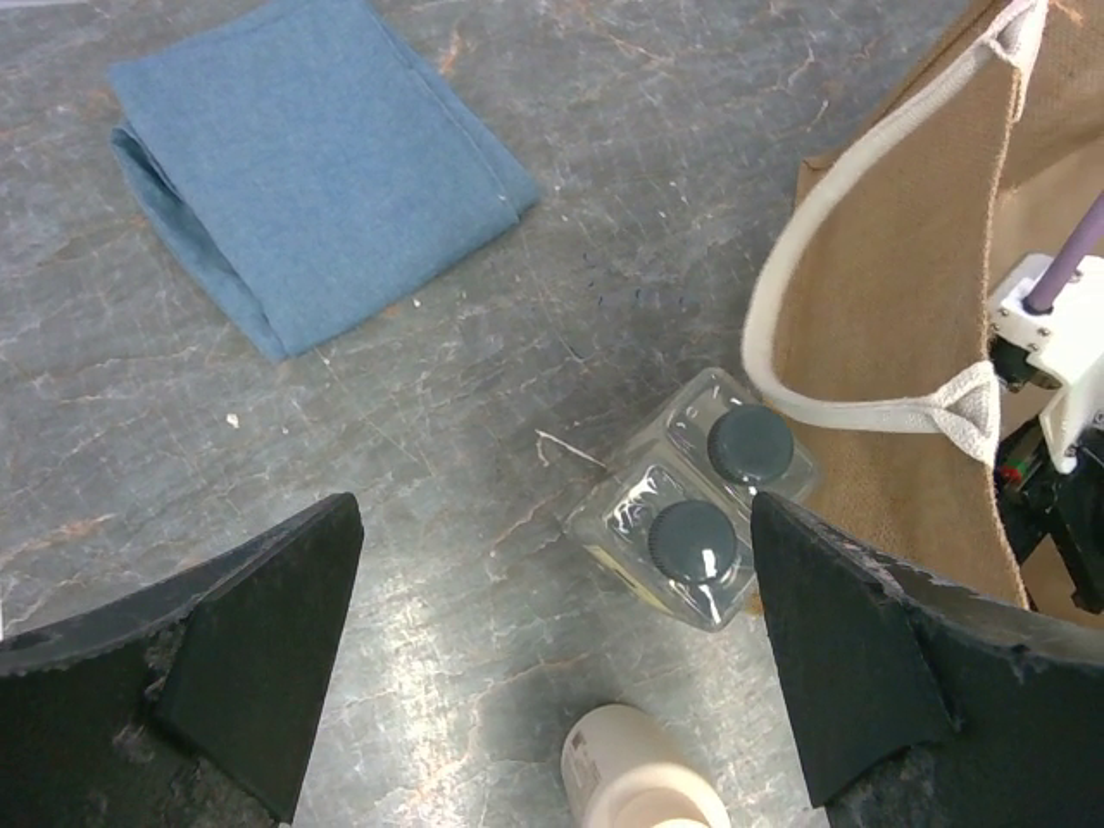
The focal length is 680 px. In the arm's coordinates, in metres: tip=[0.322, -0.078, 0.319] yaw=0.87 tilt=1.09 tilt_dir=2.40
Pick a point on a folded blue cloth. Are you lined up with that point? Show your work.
Folded blue cloth: pixel (309, 164)
Going straight down, the gripper lands at: (519, 537)
Error right in the image ≈ -0.145 m
Error up in the image ≈ 0.245 m
Image right, in the arm's axes = (cos(yaw), sin(yaw)) = (cos(0.87), sin(0.87)) = (0.645, 0.764)
Image up, in the arm's axes = (-sin(yaw), cos(yaw)) = (-0.764, 0.645)
Move = error right × image right + error up × image up = -0.145 × (0.645, 0.764) + 0.245 × (-0.764, 0.645) = (-0.281, 0.047) m
Goal = tip + move = (0.322, -0.078) + (-0.281, 0.047) = (0.041, -0.031) m
Distance to move = √((-0.281)² + 0.047²) = 0.285 m
Lined up (within 0.02 m)? 0.285 ≥ 0.02, so no
